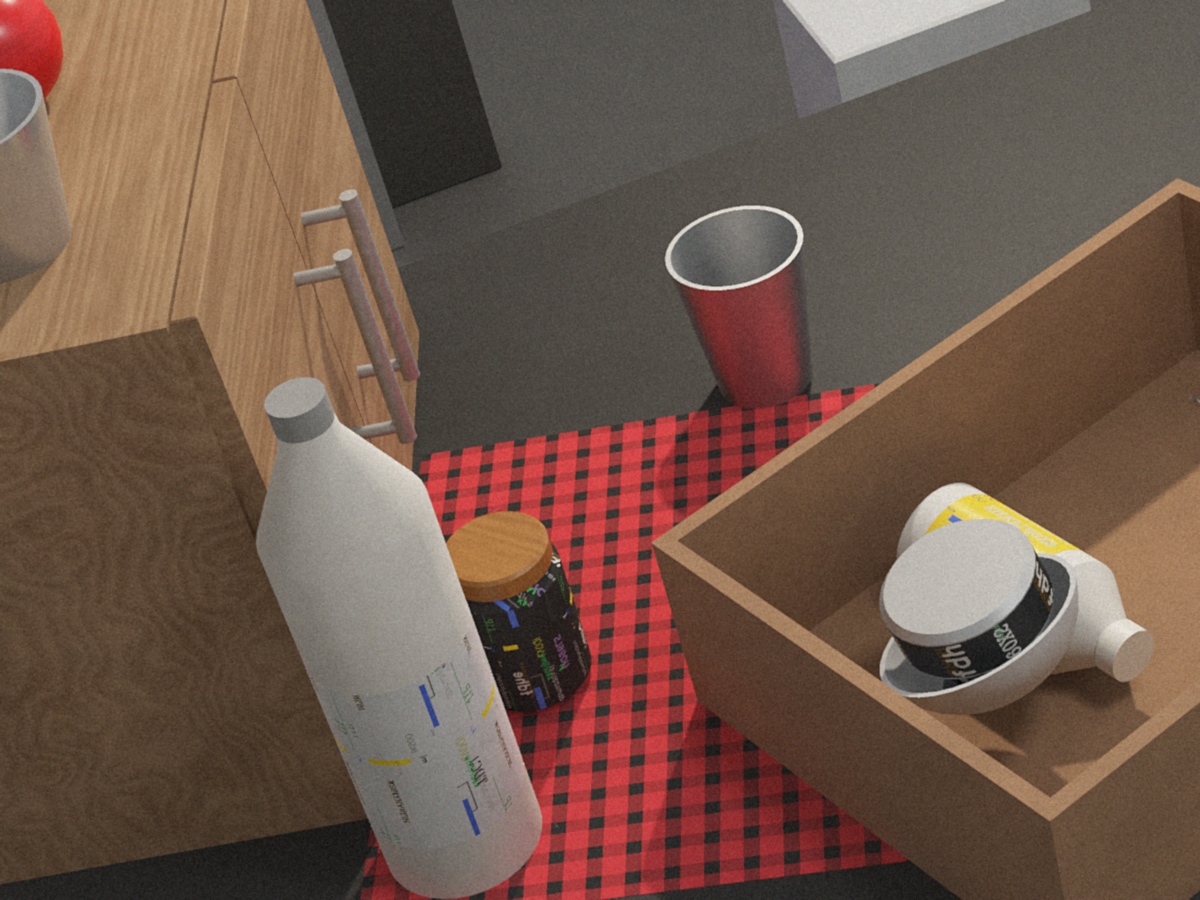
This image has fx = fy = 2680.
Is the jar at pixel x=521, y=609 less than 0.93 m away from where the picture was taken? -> nope
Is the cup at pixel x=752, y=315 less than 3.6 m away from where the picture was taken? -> yep
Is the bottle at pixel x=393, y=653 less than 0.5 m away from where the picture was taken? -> nope
